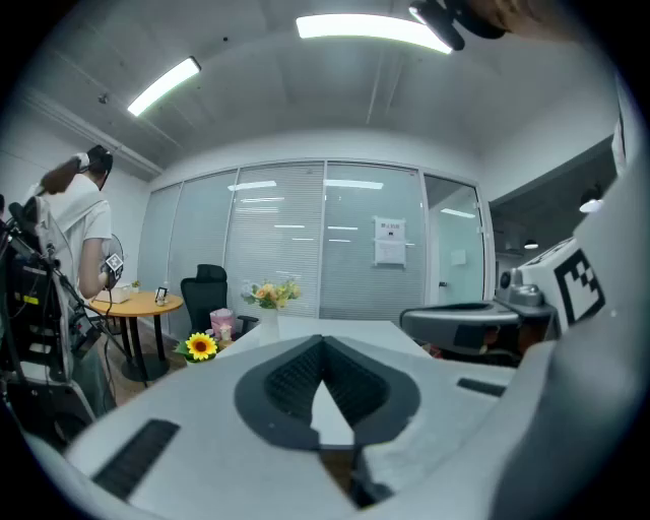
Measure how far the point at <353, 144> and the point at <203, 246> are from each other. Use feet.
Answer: Around 7.3 ft
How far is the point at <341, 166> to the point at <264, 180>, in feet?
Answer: Around 3.0 ft
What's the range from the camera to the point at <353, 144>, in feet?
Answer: Around 5.3 ft
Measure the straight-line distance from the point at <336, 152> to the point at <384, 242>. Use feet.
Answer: Around 3.9 ft
